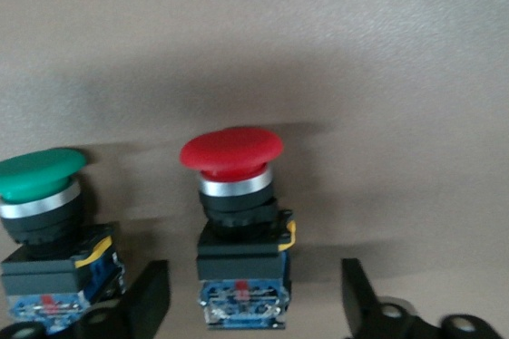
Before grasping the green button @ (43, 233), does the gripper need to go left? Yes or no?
Yes.

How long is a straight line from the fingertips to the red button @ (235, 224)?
Looks like 0.041 m.

